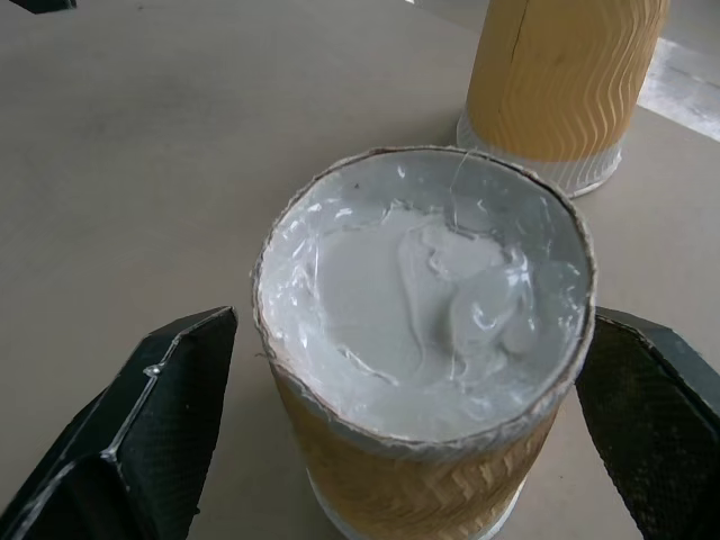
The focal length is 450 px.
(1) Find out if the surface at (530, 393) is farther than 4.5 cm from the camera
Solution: Yes.
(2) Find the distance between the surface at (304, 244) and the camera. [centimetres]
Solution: 8.1 cm.
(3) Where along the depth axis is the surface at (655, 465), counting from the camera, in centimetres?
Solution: 6.7 cm.
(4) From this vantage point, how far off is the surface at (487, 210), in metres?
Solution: 0.080 m.
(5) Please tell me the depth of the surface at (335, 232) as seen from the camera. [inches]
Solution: 3.3 in.
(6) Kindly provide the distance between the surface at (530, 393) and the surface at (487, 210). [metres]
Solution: 0.032 m.
